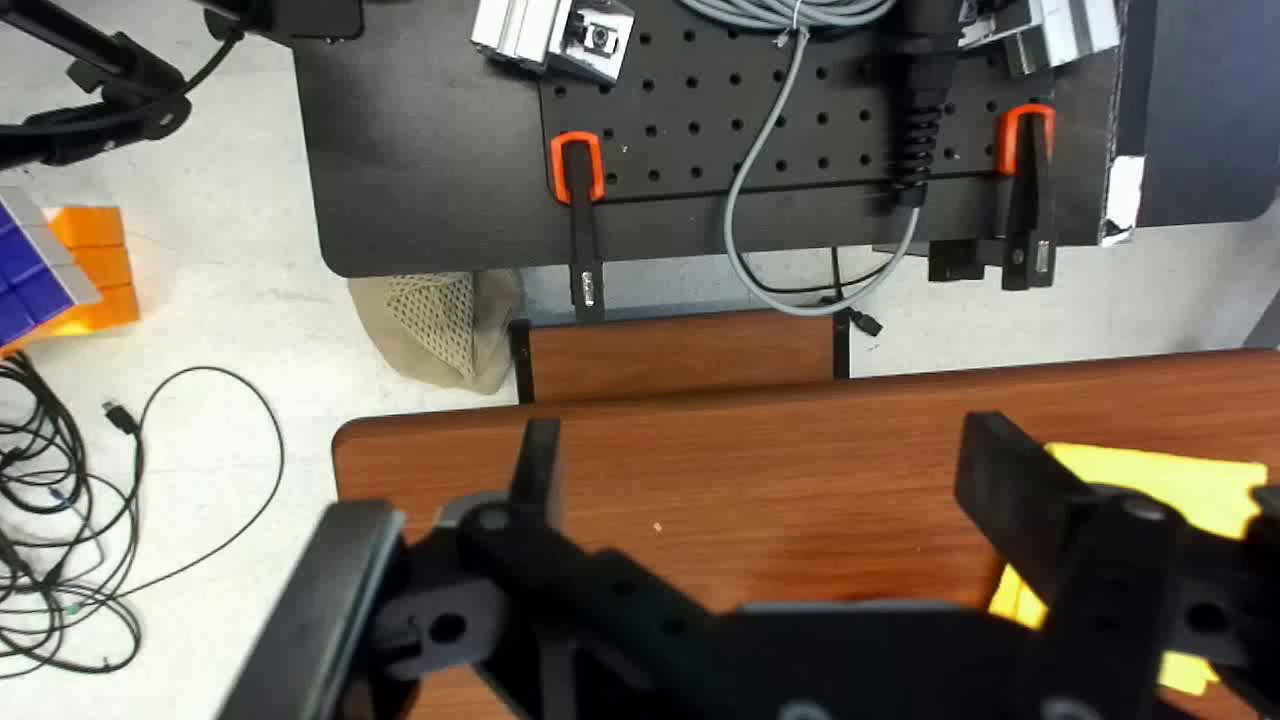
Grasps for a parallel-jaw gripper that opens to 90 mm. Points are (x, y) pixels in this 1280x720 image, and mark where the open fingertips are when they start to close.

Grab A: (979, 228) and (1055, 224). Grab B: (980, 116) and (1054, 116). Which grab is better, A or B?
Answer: A

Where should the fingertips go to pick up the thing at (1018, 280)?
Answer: [[974, 228], [1060, 163]]

